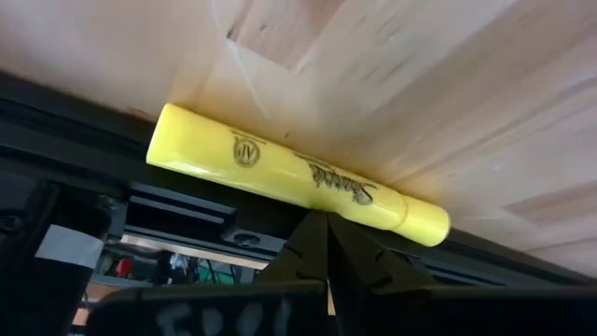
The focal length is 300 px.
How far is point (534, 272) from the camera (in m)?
0.182
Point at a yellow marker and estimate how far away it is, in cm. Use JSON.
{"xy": [201, 148], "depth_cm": 8.5}
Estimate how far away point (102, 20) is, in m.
0.065
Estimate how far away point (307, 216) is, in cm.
10.0
